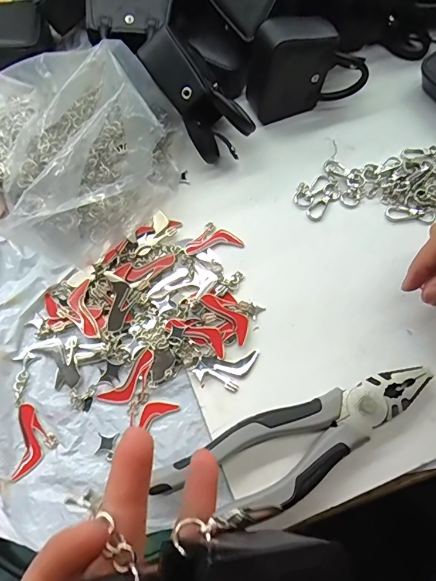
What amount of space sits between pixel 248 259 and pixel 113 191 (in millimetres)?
118

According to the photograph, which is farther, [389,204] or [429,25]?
[429,25]

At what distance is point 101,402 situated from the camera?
286 mm

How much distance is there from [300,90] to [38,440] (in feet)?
1.144

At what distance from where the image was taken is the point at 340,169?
35.9cm

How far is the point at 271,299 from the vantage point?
31.6 centimetres

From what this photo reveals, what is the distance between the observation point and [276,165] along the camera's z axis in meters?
0.371

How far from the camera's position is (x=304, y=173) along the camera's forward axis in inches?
14.43

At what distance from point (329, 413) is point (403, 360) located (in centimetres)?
7.3

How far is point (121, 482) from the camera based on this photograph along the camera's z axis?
14.3 centimetres

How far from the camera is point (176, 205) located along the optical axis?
0.347m

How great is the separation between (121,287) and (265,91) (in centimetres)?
21.1

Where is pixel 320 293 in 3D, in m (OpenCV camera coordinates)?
(0.079, 0.002, 0.319)

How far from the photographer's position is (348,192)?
1.157ft

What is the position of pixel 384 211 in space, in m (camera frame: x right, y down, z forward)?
(0.139, -0.066, 0.348)

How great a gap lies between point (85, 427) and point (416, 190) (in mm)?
317

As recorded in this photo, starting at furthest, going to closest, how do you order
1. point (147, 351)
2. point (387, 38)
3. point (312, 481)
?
point (387, 38)
point (147, 351)
point (312, 481)

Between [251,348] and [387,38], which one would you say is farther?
[387,38]

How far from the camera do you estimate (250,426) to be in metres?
0.263

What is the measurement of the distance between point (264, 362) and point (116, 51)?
242mm

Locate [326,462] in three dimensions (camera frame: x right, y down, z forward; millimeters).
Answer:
(66, 106, 255)

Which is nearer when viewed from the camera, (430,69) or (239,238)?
(239,238)

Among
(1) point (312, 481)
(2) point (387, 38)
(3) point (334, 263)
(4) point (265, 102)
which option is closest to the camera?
(1) point (312, 481)
